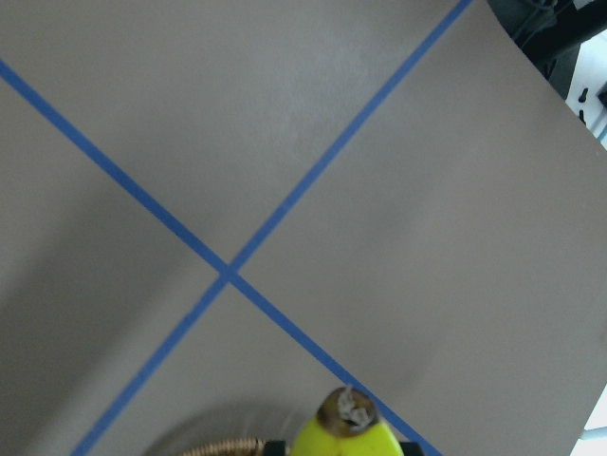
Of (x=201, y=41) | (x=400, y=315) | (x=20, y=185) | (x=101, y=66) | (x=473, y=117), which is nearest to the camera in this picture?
(x=20, y=185)

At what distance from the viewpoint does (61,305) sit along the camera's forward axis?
1.127 feet

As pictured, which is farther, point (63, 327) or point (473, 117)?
point (473, 117)

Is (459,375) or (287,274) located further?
(459,375)

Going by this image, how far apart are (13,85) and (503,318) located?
1.636 feet

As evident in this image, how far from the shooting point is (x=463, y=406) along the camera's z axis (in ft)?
1.428

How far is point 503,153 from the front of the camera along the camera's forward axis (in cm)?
47.5

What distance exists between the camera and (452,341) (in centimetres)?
43.9

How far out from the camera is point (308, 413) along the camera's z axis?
392mm

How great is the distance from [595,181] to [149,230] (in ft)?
1.618

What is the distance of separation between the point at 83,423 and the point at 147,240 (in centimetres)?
15.0

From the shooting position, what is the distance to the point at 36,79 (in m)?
0.351

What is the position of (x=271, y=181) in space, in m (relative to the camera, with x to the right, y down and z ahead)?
(-0.029, -0.041, 0.400)

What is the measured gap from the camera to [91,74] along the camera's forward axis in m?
0.363

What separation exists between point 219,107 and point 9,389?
280mm

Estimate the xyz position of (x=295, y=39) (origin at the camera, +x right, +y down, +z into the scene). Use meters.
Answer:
(-0.008, -0.178, 0.417)

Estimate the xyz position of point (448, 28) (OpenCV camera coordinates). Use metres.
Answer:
(0.155, -0.212, 0.468)

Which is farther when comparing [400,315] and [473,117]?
[473,117]

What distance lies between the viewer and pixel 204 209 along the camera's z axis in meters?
0.381

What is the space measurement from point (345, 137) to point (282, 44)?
0.106 metres

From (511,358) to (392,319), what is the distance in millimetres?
144

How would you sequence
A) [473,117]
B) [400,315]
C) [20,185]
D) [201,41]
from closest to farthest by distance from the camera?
[20,185]
[201,41]
[400,315]
[473,117]

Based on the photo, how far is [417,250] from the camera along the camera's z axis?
1.430ft
